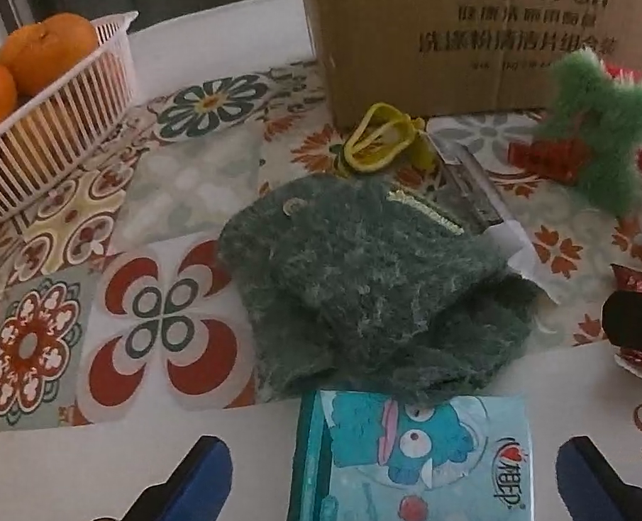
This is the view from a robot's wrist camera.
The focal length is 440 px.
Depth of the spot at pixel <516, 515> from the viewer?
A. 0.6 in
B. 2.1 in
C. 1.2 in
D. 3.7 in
D
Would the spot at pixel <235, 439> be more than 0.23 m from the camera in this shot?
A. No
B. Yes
A
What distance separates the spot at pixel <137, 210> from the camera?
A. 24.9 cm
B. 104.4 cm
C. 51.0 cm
A
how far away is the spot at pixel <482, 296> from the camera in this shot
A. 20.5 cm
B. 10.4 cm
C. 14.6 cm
C
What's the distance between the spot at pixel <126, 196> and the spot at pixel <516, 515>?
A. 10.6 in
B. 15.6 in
A
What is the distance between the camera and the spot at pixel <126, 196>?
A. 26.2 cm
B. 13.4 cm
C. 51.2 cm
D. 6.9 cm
A
